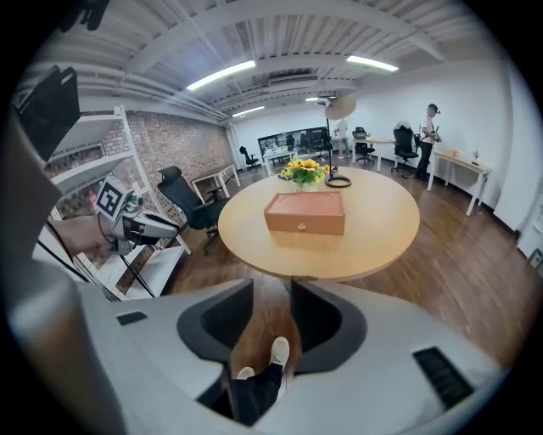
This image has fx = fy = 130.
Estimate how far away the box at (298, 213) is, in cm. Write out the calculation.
True size ~ 23.2 cm
Edges: (264, 213), (344, 213)
Size in pixels = 344 - 264 = 80 px
Depth = focal length * true size / size in pixels = 130 * 23.2 / 80 = 37.7 cm
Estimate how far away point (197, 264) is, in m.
1.37
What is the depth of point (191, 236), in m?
1.96
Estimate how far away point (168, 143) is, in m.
1.97
